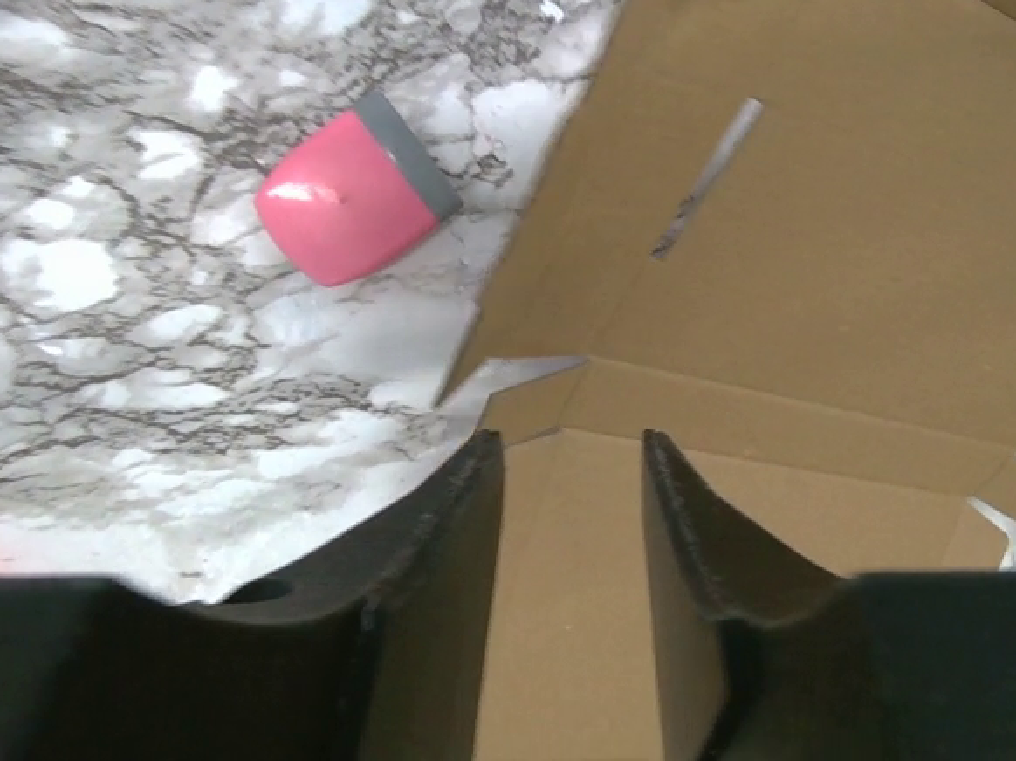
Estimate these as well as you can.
A gripper closing on the pink eraser near (356, 194) needs an opening of about 51 millimetres.
By my estimate, the box near (999, 262) is 224 millimetres from the camera.
